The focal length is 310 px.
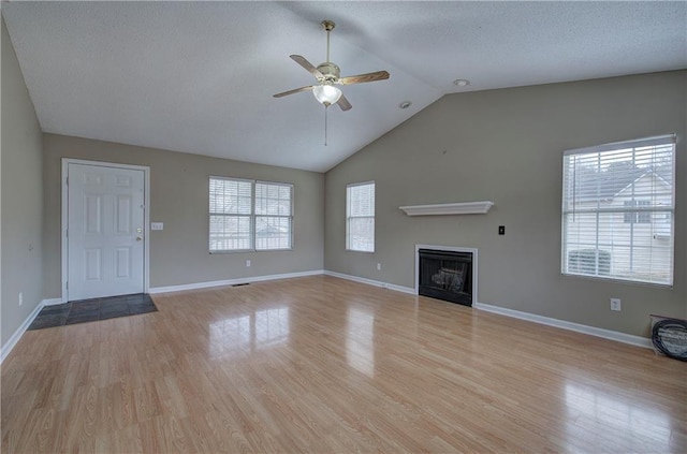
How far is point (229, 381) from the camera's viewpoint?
7.83 ft

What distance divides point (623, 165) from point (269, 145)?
495cm

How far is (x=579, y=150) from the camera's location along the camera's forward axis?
358cm

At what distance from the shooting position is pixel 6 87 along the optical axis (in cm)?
278

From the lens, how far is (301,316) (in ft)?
13.3

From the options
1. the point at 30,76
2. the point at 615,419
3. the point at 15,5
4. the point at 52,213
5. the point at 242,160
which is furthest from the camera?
the point at 242,160

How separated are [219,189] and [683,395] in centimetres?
633

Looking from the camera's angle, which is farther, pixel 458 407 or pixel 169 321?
pixel 169 321

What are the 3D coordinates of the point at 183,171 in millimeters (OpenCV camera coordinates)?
(-2828, -984, 5492)

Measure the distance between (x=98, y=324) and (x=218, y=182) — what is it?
303cm

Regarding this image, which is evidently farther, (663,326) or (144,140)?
(144,140)

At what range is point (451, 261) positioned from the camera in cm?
486

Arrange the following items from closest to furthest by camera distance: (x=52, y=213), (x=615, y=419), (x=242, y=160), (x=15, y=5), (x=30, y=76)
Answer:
1. (x=615, y=419)
2. (x=15, y=5)
3. (x=30, y=76)
4. (x=52, y=213)
5. (x=242, y=160)

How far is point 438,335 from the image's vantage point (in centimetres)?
343

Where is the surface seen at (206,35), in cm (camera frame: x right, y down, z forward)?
(-133, -186, 303)

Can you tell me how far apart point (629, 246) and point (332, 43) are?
12.5 feet

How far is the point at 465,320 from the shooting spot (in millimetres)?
3994

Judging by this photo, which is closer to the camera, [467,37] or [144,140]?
[467,37]

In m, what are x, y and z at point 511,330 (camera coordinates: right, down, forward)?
(1.95, 1.20, 3.62)

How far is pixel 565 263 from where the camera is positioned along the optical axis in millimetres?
3713

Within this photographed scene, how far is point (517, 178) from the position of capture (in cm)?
411

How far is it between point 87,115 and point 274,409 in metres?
4.47

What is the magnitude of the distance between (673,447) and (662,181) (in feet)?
8.26
